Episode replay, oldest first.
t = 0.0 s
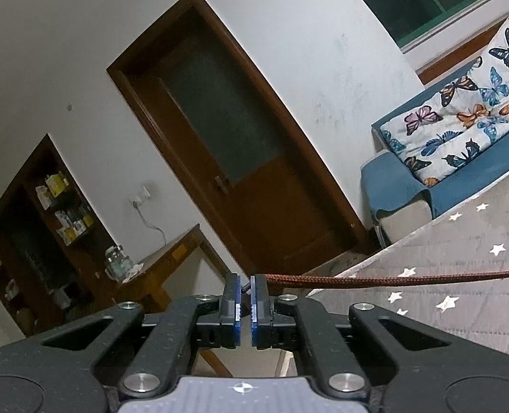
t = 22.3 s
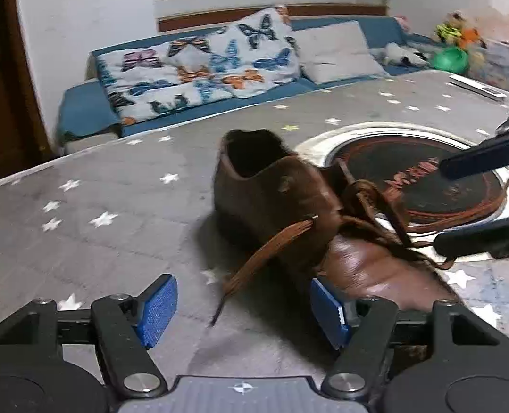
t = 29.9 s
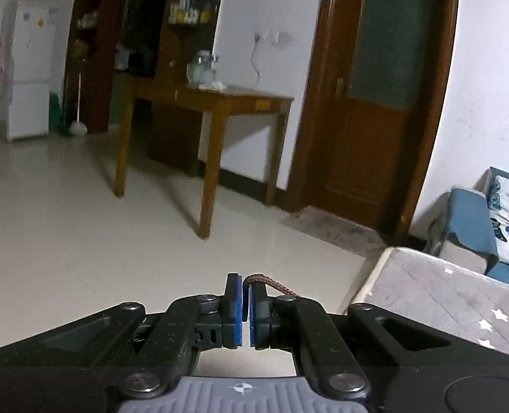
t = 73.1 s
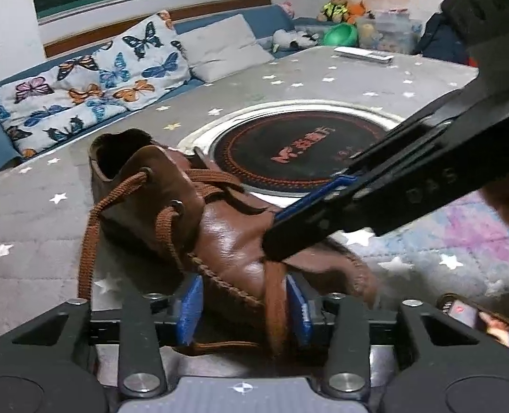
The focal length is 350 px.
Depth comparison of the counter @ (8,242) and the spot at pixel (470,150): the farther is the counter @ (8,242).
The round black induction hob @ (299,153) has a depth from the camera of 0.41 m.
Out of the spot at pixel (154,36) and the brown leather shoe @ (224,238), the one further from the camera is the spot at pixel (154,36).
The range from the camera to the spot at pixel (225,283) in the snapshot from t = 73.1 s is 0.19 m.
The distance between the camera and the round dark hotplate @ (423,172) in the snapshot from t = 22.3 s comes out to 0.41 m.
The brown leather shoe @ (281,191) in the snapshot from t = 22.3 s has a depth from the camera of 0.22 m.
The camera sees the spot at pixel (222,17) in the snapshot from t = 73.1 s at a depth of 2.24 m.
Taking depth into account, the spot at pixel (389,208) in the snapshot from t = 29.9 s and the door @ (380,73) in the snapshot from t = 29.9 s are 0.92 m apart.
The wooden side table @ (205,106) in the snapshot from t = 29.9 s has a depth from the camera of 1.67 m.
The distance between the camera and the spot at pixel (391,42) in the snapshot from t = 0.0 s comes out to 1.81 m.
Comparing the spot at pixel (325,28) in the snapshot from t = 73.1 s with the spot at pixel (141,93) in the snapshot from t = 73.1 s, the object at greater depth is the spot at pixel (325,28) in the snapshot from t = 73.1 s.
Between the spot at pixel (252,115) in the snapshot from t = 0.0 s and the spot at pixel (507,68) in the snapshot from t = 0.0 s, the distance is 1.70 m.
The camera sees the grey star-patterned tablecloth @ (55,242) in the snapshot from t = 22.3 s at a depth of 0.33 m.
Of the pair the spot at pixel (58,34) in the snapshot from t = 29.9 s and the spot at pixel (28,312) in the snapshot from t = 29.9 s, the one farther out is the spot at pixel (58,34) in the snapshot from t = 29.9 s.
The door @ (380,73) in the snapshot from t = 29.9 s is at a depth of 2.13 m.
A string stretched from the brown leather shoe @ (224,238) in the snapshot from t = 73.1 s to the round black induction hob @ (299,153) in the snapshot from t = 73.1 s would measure 0.23 m.
